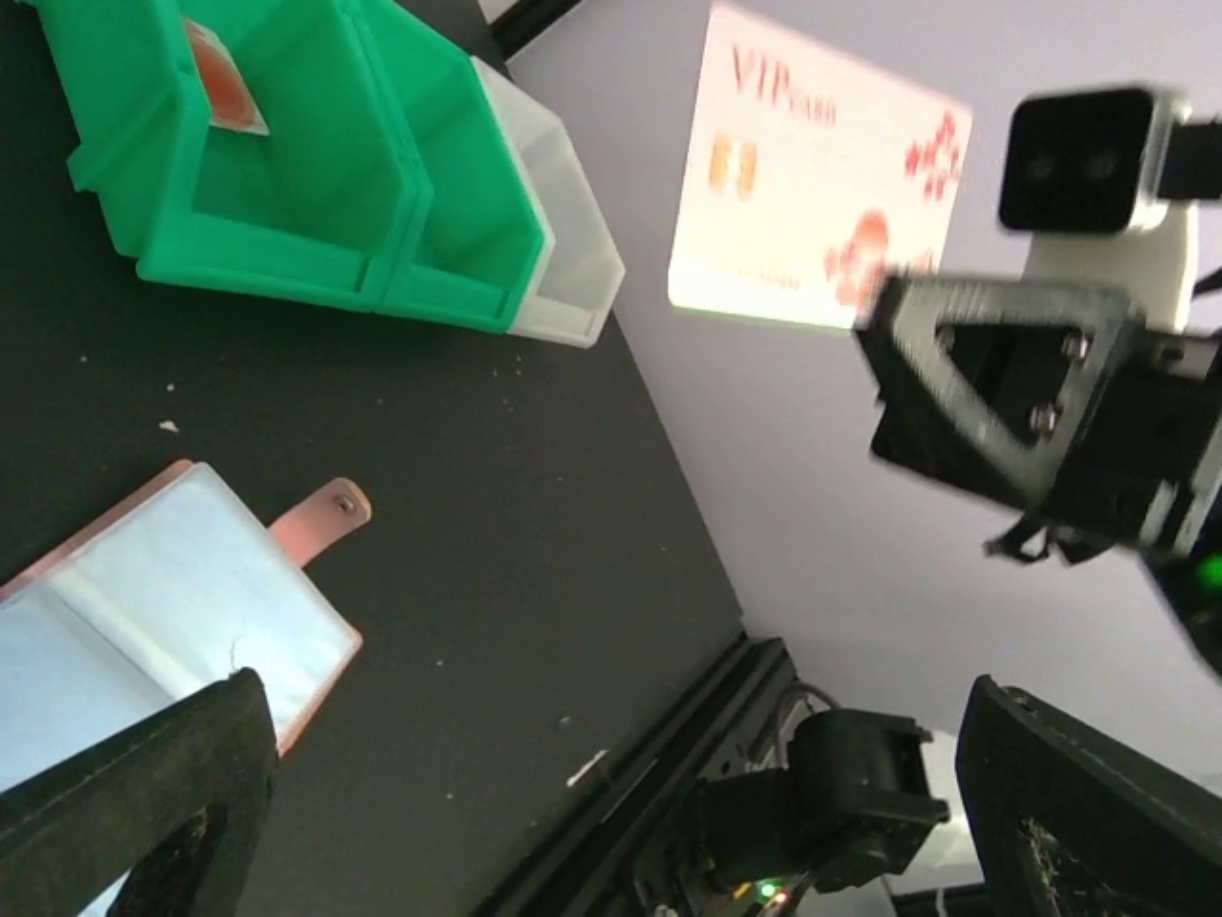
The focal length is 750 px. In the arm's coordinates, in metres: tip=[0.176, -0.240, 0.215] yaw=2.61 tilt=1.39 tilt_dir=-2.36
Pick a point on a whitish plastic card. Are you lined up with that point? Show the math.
Whitish plastic card: pixel (825, 161)
Where the gripper would land if lowered vertically: left of the picture
Offset right in the picture ≈ 0.002 m
Offset up in the picture ≈ 0.113 m
Picture right, in the arm's axes = (cos(yaw), sin(yaw)) = (cos(2.61), sin(2.61)) = (-0.862, 0.507)
Picture up, in the arm's axes = (-sin(yaw), cos(yaw)) = (-0.507, -0.862)
Move = offset right × picture right + offset up × picture up = 0.002 × (-0.862, 0.507) + 0.113 × (-0.507, -0.862) = (-0.059, -0.096) m
New position = tip + move = (0.176, -0.240) + (-0.059, -0.096) = (0.117, -0.336) m
Length of the move = √((-0.059)² + (-0.096)²) = 0.113 m
Lined up (within 0.02 m)? 0.113 ≥ 0.02, so no
